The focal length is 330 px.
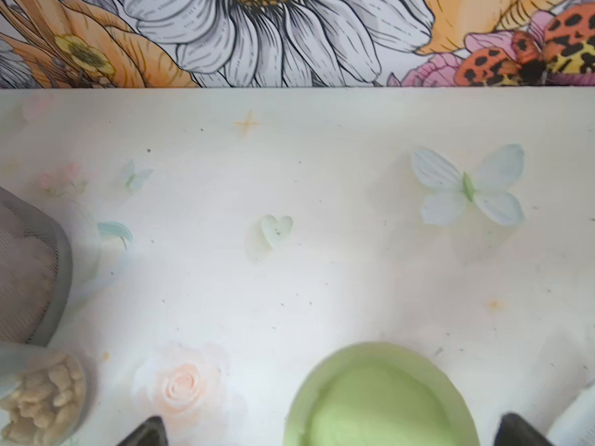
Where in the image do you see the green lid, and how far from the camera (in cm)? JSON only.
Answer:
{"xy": [383, 438], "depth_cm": 13.5}

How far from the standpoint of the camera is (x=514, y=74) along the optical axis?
1.101 feet

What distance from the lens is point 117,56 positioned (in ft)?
1.471

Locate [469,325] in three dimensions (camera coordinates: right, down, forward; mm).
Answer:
(140, 78, 254)

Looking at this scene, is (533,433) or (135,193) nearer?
(533,433)

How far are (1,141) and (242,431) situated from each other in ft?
1.640

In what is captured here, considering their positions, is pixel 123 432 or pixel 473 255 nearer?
pixel 473 255

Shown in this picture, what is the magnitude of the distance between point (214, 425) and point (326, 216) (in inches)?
7.72

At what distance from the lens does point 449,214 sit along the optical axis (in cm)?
29.5

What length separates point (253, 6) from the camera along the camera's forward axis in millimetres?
346

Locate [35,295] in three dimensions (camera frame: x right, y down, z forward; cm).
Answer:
(-24.6, 6.5, 34.1)

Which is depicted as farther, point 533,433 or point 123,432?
point 123,432

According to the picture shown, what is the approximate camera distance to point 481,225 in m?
0.282

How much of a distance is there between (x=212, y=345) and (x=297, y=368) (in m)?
0.082

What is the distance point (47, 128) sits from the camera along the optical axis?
0.491 meters

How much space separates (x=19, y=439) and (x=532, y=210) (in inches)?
17.51

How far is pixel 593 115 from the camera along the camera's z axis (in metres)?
0.293

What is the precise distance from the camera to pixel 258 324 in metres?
0.304
